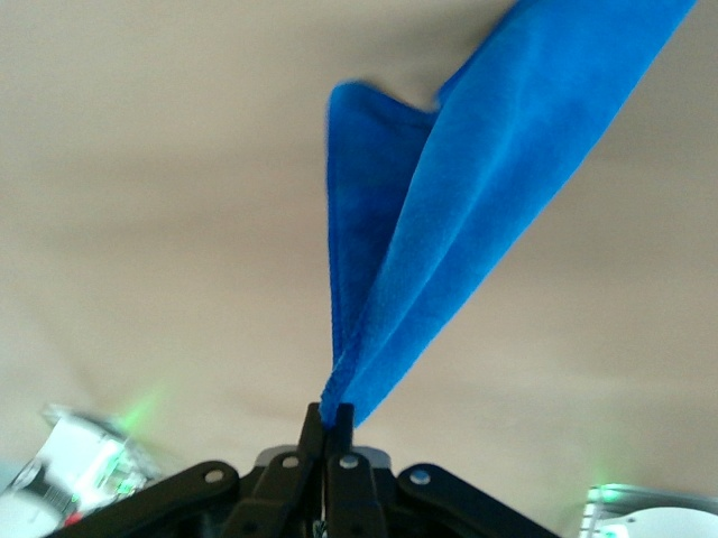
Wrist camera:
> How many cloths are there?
There is one cloth.
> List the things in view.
Blue cloth, black gripper, white devices with green lights
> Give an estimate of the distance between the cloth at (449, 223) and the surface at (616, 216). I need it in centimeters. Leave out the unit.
23.3
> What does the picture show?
A black gripper pinches the corner of a blue cloth, with a pale, blurry surface behind it and white devices with green lights at the lower edges.
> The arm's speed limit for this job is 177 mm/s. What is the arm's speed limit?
177 mm/s
